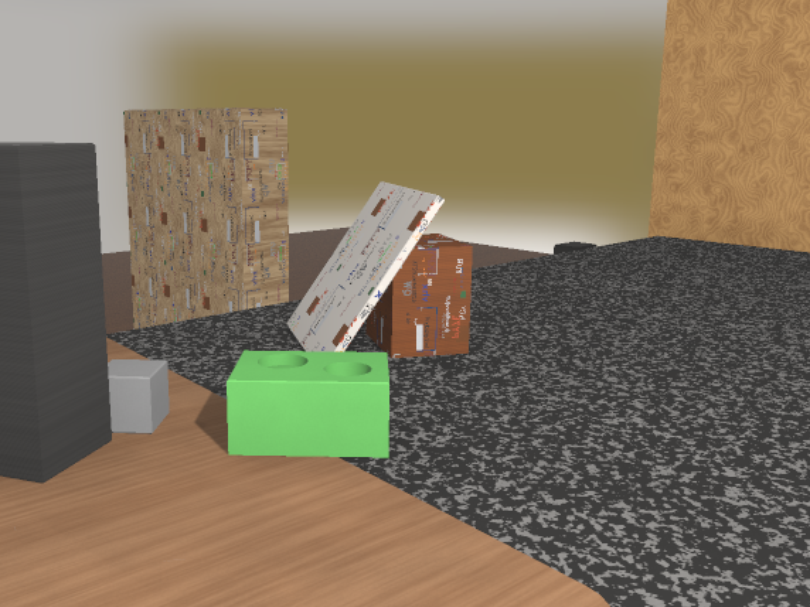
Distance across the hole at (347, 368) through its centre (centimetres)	2
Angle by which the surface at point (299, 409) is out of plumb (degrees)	0
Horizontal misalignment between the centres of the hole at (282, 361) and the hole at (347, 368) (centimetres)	3
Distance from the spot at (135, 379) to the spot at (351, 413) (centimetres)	9
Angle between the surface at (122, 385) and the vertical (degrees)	1
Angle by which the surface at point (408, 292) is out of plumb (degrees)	0
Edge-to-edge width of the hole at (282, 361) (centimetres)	2
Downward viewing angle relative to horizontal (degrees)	13
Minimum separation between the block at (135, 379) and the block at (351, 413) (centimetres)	3
